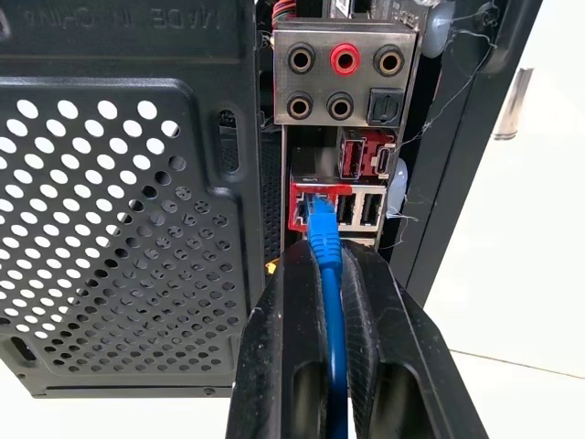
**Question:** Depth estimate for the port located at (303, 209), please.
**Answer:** 12.8 centimeters

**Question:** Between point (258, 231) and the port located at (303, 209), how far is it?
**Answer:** 1.8 centimeters

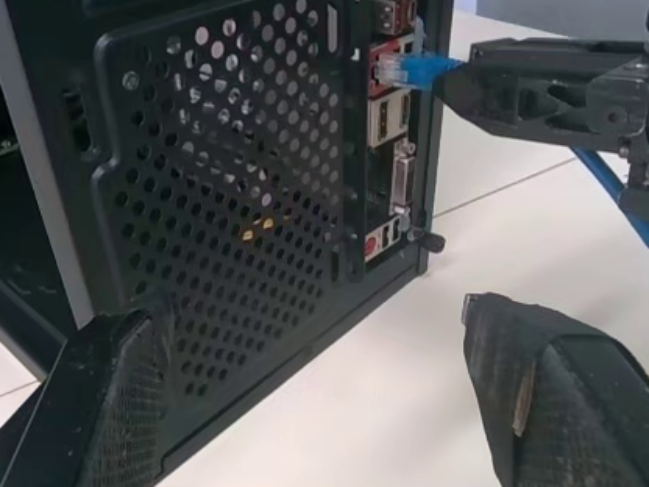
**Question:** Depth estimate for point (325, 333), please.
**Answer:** 28.6 centimeters

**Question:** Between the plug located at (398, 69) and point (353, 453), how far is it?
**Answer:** 15.0 centimeters

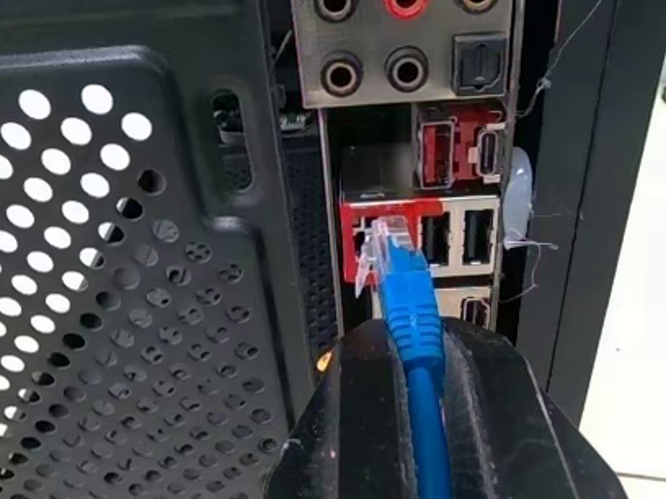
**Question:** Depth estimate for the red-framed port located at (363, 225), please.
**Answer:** 13.6 centimeters

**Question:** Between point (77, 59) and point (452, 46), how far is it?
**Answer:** 6.4 centimeters

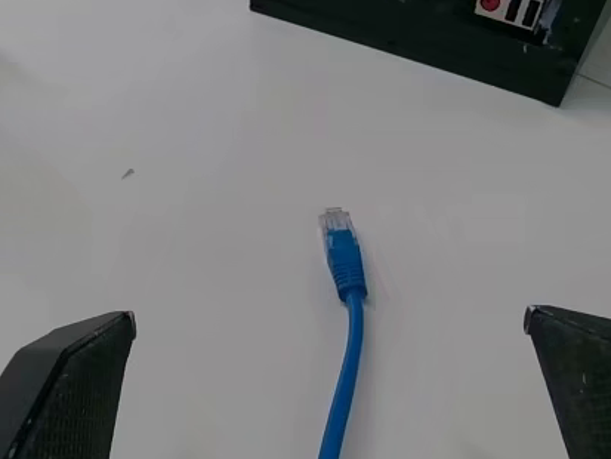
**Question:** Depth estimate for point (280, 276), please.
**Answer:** 20.2 centimeters

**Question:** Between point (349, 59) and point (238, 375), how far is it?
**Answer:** 21.0 centimeters

